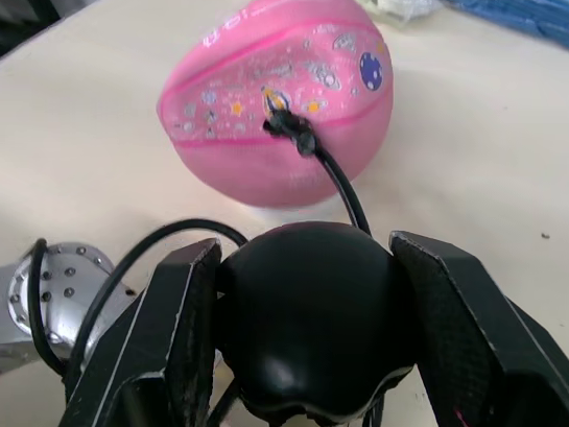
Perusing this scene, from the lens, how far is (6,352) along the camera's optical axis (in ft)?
0.665

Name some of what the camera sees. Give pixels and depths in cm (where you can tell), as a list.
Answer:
- black handle (311, 314): 7.6 cm
- needle (280, 120)

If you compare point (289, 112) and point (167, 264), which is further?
point (289, 112)

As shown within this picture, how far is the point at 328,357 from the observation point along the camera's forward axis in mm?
72

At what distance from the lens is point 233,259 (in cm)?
9.3

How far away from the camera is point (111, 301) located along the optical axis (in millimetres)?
197

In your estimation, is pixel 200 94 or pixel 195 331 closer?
pixel 195 331

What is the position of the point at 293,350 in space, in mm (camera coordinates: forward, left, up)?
(73, -2, -24)

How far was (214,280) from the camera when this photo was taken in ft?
0.297

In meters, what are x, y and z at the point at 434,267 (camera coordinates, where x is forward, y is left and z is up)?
(0.076, -0.027, -0.010)

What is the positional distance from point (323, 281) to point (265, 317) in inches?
0.53

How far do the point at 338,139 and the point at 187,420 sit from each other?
21.3cm

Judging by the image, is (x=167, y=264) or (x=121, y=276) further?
(x=121, y=276)

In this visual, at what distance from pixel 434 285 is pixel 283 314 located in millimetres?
28

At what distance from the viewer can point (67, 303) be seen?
204mm

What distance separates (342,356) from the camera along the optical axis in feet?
0.239

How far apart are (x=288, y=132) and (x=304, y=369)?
187 mm

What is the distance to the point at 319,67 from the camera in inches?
9.73
